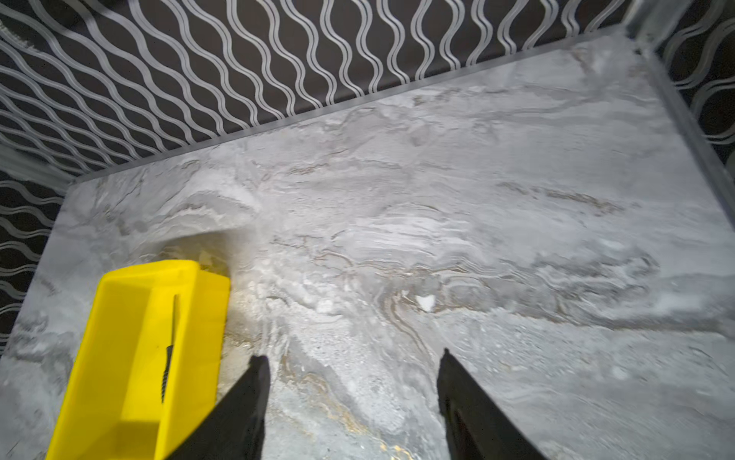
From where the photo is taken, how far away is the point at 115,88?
461 mm

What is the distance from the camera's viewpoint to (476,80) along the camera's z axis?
39.2cm

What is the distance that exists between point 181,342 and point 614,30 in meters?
0.690

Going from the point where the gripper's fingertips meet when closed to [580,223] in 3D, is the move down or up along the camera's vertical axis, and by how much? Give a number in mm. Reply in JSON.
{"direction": "up", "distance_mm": 54}

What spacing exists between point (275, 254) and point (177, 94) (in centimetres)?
34.3

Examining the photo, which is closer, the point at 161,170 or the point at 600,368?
the point at 600,368

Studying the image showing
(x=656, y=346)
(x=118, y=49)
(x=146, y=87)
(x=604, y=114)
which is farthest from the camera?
(x=146, y=87)

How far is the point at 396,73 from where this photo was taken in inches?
16.93

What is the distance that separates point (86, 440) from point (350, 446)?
0.352m

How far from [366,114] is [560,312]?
367mm

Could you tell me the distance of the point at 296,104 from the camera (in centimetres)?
48.4

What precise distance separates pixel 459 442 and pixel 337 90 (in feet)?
1.571

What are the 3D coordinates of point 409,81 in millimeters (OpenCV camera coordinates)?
(87, -231, 440)

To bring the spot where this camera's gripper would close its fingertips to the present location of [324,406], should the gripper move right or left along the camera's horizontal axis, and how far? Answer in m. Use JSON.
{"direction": "left", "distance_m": 0.040}

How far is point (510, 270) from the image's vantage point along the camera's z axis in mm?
294

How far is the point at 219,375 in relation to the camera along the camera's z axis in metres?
0.355

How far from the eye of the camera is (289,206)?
0.417 meters

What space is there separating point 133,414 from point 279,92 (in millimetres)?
519

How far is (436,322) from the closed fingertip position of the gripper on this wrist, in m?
0.229

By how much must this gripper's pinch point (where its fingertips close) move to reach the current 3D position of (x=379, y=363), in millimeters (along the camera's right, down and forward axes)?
(24, 99, 207)

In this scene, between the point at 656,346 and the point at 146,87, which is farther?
the point at 146,87

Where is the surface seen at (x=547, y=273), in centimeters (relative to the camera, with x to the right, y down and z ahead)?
(20.9, 4.8, 28.4)

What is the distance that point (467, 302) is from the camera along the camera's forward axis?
296 millimetres

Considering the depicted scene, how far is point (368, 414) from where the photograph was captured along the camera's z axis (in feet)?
0.950

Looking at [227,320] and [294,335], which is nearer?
[294,335]

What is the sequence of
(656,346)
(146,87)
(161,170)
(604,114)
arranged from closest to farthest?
(656,346)
(604,114)
(146,87)
(161,170)

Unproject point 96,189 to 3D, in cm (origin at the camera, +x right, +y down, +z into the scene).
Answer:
(-61.0, -7.9, 59.7)
